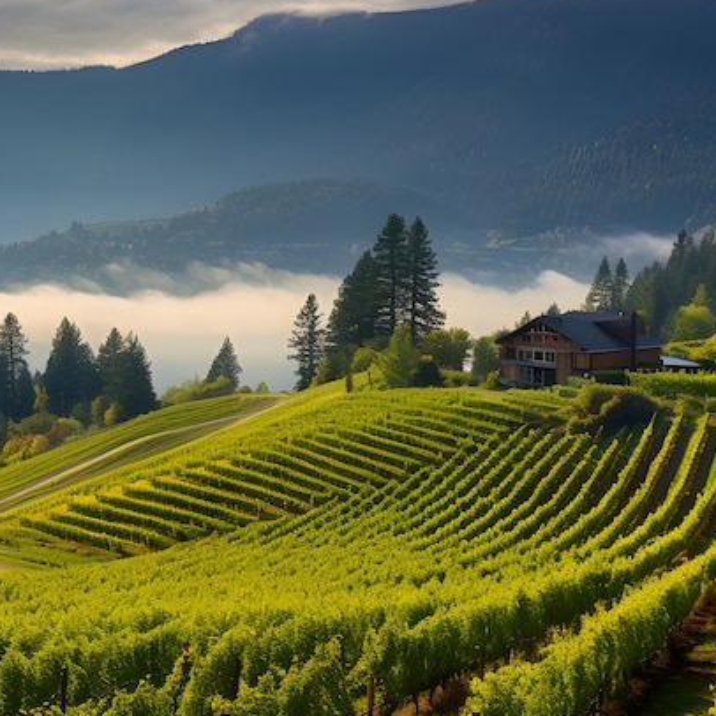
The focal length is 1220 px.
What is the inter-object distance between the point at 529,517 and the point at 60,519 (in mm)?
29414

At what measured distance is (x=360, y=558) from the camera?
57500 millimetres

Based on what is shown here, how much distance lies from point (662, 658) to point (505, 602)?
5.24 m

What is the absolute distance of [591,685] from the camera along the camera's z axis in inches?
1144

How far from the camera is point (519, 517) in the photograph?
219 feet

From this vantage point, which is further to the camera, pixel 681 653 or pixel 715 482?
pixel 715 482

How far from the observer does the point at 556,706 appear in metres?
27.0

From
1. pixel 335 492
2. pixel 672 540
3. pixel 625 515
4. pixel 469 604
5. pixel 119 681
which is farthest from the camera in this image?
pixel 335 492

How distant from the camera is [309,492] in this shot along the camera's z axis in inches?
3006

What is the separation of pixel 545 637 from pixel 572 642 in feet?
32.4

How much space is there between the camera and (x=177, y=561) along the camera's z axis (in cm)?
6167

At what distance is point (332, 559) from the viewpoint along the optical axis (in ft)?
189

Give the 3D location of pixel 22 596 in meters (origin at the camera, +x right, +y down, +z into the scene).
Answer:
(-13.60, 9.66, 49.82)

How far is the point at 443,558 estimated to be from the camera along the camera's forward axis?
55636mm

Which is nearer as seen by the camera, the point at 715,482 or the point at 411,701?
the point at 411,701

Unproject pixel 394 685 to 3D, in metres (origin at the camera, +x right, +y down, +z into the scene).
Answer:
(0.89, 8.11, 30.76)

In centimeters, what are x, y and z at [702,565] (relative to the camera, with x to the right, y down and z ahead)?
(1241, 745, 4447)

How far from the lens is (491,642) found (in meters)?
35.1

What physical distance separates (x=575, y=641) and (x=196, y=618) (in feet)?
37.4

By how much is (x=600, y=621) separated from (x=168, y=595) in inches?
785

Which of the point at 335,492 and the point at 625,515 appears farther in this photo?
the point at 335,492

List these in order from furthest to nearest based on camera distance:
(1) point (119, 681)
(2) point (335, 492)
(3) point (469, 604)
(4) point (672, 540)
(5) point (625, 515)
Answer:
1. (2) point (335, 492)
2. (5) point (625, 515)
3. (4) point (672, 540)
4. (3) point (469, 604)
5. (1) point (119, 681)

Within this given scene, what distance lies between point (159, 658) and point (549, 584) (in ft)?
45.2
